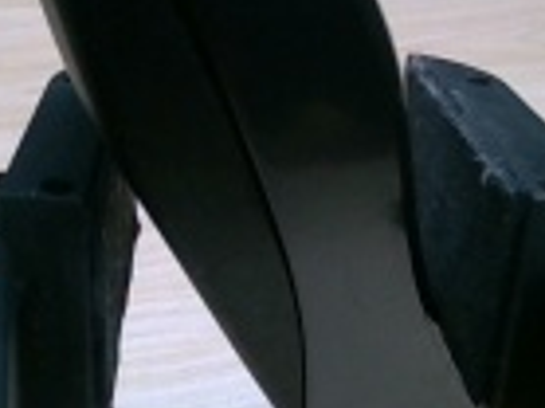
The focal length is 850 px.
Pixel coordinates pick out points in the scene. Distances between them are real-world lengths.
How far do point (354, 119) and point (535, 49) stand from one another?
39.3 centimetres

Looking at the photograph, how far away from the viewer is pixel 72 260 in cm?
7.8

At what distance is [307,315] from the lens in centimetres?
8.8

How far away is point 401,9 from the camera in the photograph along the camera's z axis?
0.441 meters

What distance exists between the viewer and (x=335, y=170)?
0.252ft

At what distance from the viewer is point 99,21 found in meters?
0.066

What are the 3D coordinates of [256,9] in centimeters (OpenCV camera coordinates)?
(-0.1, -1.5, 6.6)

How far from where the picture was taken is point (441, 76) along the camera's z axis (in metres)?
0.103

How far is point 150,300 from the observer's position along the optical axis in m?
0.285

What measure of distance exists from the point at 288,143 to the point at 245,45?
0.010 metres

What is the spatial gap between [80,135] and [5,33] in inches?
11.92

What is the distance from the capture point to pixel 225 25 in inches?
2.60

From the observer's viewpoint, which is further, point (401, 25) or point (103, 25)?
point (401, 25)

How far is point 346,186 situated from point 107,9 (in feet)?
0.089

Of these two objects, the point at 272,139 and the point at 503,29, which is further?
the point at 503,29

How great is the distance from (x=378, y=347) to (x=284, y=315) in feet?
0.040

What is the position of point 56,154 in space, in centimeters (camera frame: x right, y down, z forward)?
(-2.2, -0.5, 8.4)

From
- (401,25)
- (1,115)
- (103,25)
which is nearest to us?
(103,25)

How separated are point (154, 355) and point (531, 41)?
0.900 feet

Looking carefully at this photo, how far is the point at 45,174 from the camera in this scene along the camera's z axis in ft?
0.263

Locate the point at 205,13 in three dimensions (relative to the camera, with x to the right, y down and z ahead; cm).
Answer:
(-0.5, -1.5, 6.5)

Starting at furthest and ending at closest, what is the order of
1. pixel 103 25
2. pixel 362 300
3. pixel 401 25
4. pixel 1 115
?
pixel 401 25 > pixel 1 115 > pixel 362 300 > pixel 103 25

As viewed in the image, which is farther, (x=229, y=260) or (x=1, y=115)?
(x=1, y=115)
